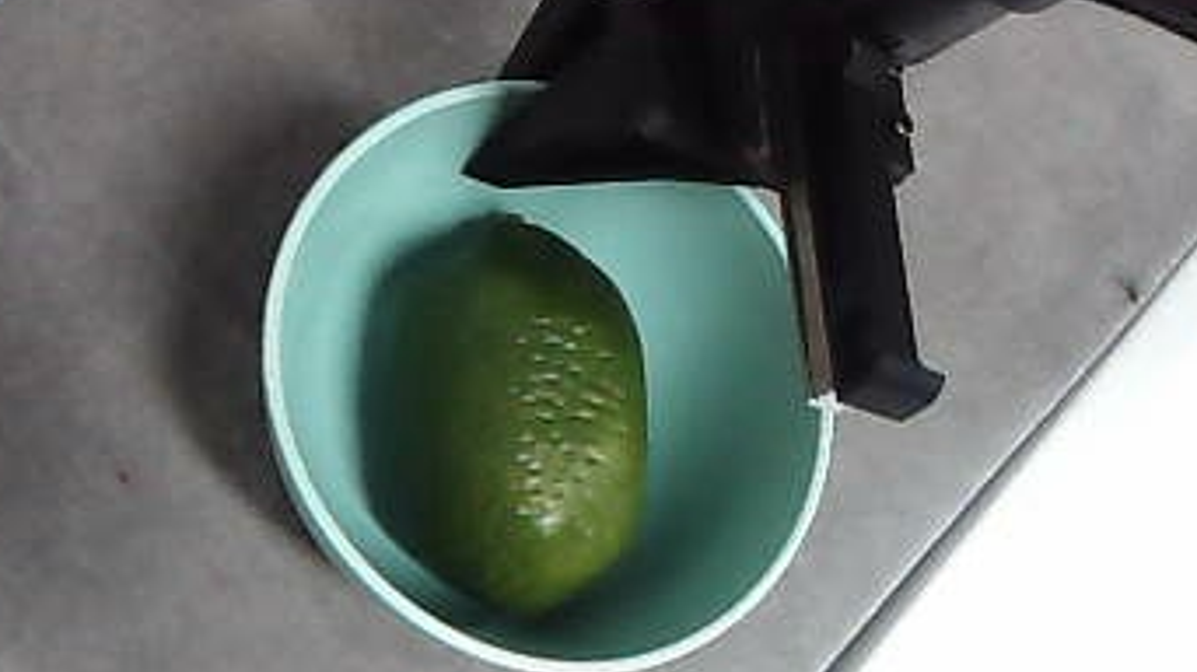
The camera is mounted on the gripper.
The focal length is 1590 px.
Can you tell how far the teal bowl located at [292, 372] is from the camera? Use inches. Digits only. 12.4
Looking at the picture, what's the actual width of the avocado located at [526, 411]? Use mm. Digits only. 53
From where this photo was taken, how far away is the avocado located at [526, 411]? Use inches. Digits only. 12.5
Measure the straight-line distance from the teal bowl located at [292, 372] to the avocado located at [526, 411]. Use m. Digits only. 0.047
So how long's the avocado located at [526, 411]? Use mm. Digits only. 86
